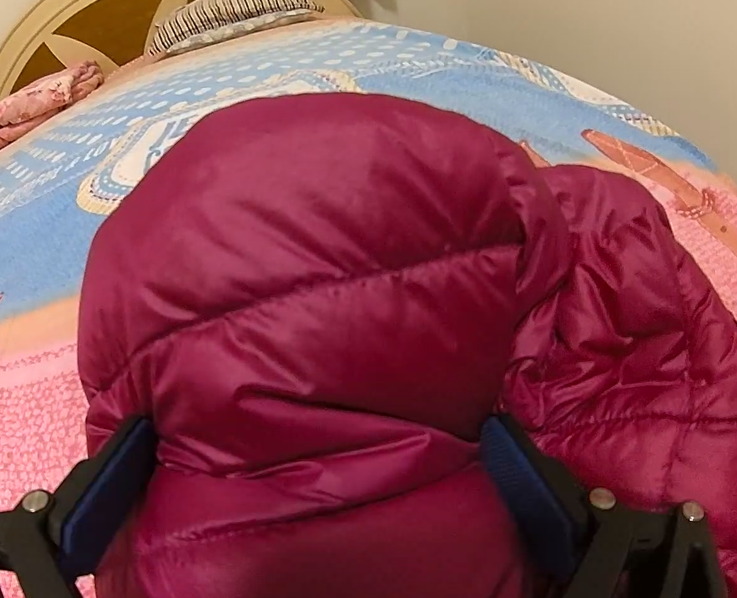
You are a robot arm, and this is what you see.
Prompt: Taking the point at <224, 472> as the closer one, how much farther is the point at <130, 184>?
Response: 0.231 metres

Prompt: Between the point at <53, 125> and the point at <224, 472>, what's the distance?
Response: 1.075 metres

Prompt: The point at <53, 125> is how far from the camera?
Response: 0.667 metres

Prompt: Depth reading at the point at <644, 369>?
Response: 0.094 metres

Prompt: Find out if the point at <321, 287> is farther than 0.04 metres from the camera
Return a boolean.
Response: true

